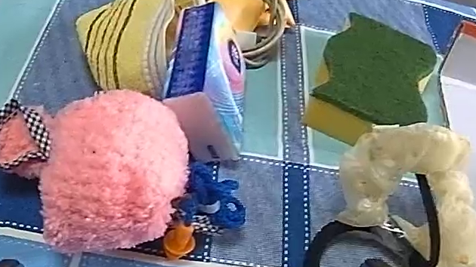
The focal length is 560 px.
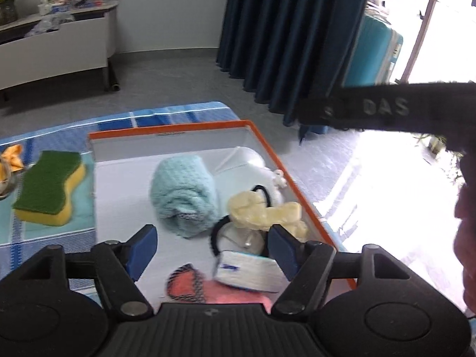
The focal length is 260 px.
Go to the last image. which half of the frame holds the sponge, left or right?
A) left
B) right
A) left
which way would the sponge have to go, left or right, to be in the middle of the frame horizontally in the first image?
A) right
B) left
B) left
